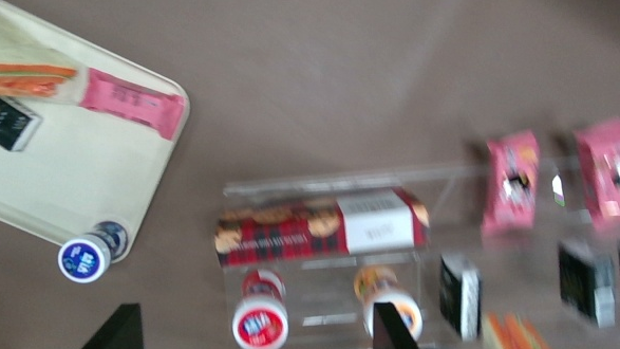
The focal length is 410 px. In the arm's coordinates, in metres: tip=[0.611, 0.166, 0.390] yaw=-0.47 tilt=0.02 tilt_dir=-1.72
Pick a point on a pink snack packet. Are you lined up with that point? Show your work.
Pink snack packet: at (515, 153)
Going straight down, the gripper lands at: (278, 162)
Error right in the image ≈ 0.286 m
Error up in the image ≈ 0.013 m
Image right, in the arm's axes = (cos(yaw), sin(yaw)) = (cos(-0.47), sin(-0.47)) = (0.892, -0.453)
Image up, in the arm's axes = (-sin(yaw), cos(yaw)) = (0.453, 0.892)
Move = error right * image right + error up * image up = 0.286 * (0.892, -0.453) + 0.013 * (0.453, 0.892) = (0.261, -0.118) m
Goal = tip + move = (0.611, 0.166) + (0.261, -0.118) = (0.872, 0.048) m
Length of the move = sqrt(0.261^2 + (-0.118)^2) = 0.286 m
Lined up (within 0.02 m)? 0.286 >= 0.02, so no
